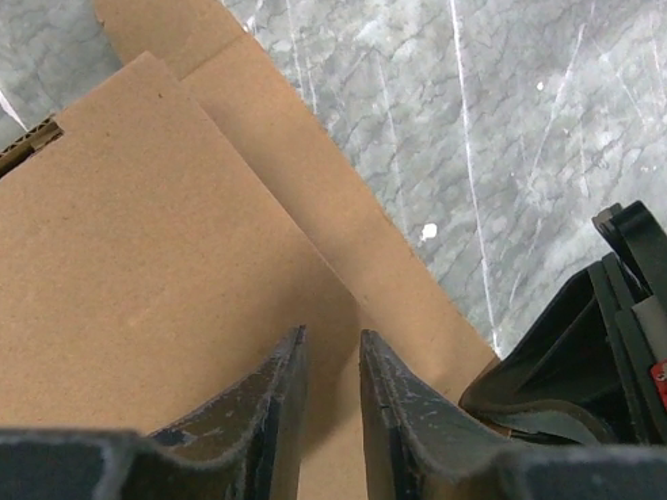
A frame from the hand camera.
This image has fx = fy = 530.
Please tell me whether the surface at 410,415 or the surface at 163,236 is farther from the camera.
a. the surface at 163,236
b. the surface at 410,415

a.

Relative to the camera, is the surface at 180,71 nearer than the surface at 399,235?
a. No
b. Yes

b.

What's farther from the viewpoint: the surface at 576,30 or the surface at 389,73?
a. the surface at 389,73
b. the surface at 576,30

b.

How far away does the surface at 533,54 sit from the point where this was shot?
a. 0.184 m
b. 0.262 m

b.

dist the surface at 163,236 to the surface at 399,235?
a. 0.191 m
b. 0.065 m
c. 0.112 m
d. 0.325 m

c.

